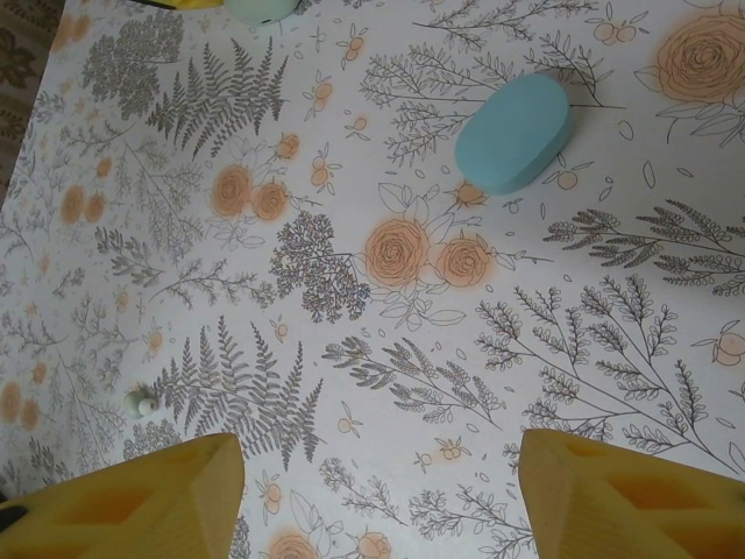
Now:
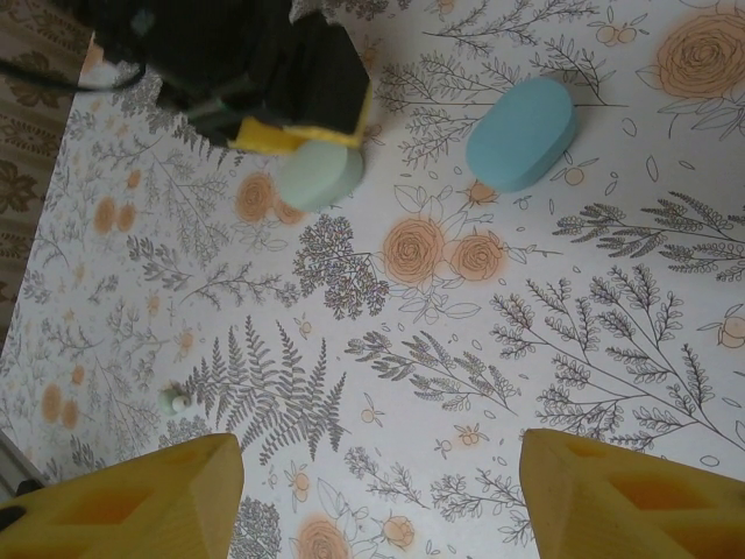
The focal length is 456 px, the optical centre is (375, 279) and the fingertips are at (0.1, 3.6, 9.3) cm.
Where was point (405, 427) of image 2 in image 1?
[384, 438]
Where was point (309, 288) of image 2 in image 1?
[286, 288]
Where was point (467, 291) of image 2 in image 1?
[452, 297]
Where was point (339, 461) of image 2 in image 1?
[313, 473]
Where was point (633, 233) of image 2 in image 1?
[628, 242]
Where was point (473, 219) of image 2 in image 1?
[460, 221]
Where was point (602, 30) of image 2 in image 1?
[600, 28]
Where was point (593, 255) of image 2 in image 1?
[585, 264]
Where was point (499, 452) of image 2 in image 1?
[482, 468]
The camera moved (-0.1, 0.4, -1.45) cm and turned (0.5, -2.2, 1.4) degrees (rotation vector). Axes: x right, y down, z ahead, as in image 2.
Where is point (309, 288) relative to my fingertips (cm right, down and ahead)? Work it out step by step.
Same point in image 1: (286, 288)
Lens distortion: small
Without the rotation = (286, 288) rotated by (-0.5, 2.2, -1.4) degrees = (304, 294)
Shift in y = 294 - 288 = 6 px, too small to triangulate
Depth ≈ 31.4 cm
Right of the camera = (x - centre x) × depth / focal length = (309 - 375) × 31.4 / 456 = -4.5 cm
Down from the camera = (y - centre y) × depth / focal length = (288 - 279) × 31.4 / 456 = 0.6 cm
Offset = (right, down, depth) - fingertips = (-4.5, 0.6, 31.4) - (0.1, 3.6, 9.3) = (-4.6, -3.0, 22.1) cm
Would closing now pinch that exact spot? no
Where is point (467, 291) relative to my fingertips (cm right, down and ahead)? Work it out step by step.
Same point in image 1: (452, 297)
Lens distortion: small
Without the rotation = (452, 297) rotated by (-0.5, 2.2, -1.4) degrees = (471, 299)
Shift in y = 299 - 291 = 8 px, too small to triangulate
Depth ≈ 25.5 cm
Right of the camera = (x - centre x) × depth / focal length = (467 - 375) × 25.5 / 456 = 5.1 cm
Down from the camera = (y - centre y) × depth / focal length = (291 - 279) × 25.5 / 456 = 0.7 cm
Offset = (right, down, depth) - fingertips = (5.1, 0.7, 25.5) - (0.1, 3.6, 9.3) = (5.0, -2.9, 16.2) cm
Would closing now pinch that exact spot? no
